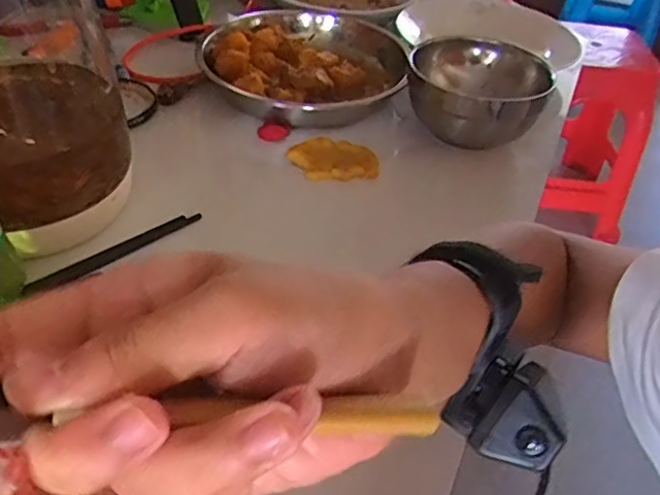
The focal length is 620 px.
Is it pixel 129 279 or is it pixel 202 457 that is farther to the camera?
pixel 129 279

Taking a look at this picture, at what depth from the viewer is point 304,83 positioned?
1.912 ft

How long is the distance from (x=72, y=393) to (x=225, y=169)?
408mm

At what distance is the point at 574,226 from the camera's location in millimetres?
1640

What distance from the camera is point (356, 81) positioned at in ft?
2.10

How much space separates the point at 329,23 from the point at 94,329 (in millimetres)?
543

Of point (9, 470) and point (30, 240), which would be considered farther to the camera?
point (30, 240)

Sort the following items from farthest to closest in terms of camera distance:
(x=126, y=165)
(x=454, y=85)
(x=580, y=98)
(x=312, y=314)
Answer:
(x=580, y=98)
(x=454, y=85)
(x=126, y=165)
(x=312, y=314)

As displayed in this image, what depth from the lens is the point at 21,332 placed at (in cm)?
16.2

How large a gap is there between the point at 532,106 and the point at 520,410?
1.147ft

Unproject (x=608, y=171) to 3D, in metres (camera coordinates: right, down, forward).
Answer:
(0.784, -0.213, 1.731)

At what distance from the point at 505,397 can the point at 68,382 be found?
158 millimetres

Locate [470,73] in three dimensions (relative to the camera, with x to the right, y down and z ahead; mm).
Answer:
(132, -164, 580)

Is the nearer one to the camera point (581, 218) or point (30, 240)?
point (30, 240)

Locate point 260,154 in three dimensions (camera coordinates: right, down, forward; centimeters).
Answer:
(-5.9, -8.0, 52.6)

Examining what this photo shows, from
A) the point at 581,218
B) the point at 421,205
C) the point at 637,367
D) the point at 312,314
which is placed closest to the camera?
the point at 312,314

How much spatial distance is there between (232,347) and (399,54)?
53.6cm

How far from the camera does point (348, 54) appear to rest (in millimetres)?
647

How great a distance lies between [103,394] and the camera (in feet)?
0.47

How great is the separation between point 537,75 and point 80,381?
0.53m

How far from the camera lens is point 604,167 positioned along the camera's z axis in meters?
1.71

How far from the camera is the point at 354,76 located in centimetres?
63.4

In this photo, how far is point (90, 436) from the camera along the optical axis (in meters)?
0.13
